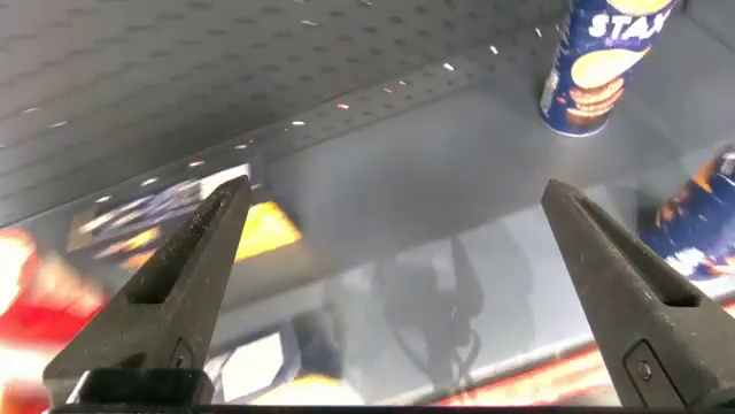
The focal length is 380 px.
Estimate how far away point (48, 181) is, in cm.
37.6
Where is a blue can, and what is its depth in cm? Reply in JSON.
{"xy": [611, 28], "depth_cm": 27.5}
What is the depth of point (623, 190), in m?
0.34
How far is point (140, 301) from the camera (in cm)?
8.0
